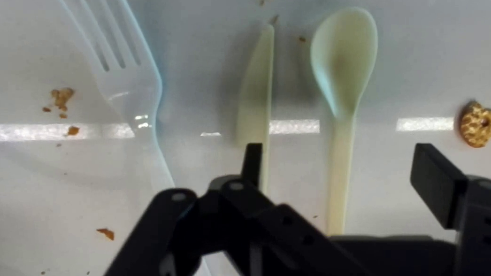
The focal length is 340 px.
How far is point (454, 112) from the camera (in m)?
0.209
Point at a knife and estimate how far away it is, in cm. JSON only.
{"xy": [257, 103], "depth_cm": 17.6}
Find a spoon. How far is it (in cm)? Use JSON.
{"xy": [344, 121], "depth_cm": 19.0}
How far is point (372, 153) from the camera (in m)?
0.205
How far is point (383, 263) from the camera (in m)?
0.086
